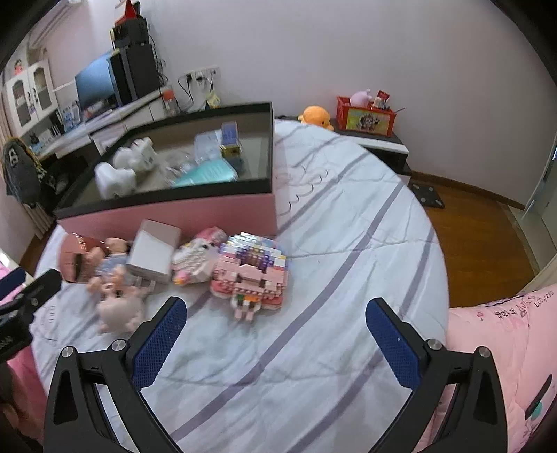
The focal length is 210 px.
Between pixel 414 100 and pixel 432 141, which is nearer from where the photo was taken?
pixel 414 100

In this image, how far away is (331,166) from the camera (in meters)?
0.26

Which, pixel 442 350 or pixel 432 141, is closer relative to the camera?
pixel 442 350

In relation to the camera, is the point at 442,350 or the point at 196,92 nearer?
the point at 442,350

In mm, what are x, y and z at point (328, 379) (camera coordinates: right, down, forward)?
(34, 89, 112)

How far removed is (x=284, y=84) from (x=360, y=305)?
4.456 feet

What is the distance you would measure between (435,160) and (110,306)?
1934 millimetres

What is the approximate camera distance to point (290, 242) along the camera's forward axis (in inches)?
7.29

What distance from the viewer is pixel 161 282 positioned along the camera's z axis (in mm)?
163

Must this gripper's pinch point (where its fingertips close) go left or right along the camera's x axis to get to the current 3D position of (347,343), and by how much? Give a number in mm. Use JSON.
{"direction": "right", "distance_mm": 48}

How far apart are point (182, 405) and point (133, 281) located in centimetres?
10.4

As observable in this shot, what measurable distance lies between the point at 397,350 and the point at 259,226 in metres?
0.14

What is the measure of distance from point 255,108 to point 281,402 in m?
0.38

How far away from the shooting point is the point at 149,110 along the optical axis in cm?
94.6

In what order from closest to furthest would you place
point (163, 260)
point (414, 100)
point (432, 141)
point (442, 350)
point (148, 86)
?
point (442, 350)
point (163, 260)
point (148, 86)
point (414, 100)
point (432, 141)

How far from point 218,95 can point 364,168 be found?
1313 millimetres

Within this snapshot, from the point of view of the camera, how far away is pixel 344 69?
0.94 metres

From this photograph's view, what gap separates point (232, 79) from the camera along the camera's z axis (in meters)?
1.05

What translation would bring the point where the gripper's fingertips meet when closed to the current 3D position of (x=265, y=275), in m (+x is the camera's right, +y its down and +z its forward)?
(-0.007, -0.012, 0.013)

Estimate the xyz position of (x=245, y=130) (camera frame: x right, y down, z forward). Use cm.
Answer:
(-4.9, -18.5, 33.1)

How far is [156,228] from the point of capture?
17.3 centimetres

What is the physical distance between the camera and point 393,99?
1.02 m

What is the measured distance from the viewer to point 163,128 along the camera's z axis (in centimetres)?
31.5

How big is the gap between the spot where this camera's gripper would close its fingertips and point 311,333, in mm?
37

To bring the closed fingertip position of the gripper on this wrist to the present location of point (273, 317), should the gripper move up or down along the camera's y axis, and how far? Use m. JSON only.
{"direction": "down", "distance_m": 0.019}

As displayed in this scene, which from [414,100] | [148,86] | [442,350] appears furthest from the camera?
[414,100]

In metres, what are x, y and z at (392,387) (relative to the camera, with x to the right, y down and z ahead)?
(0.078, 0.098, 0.101)
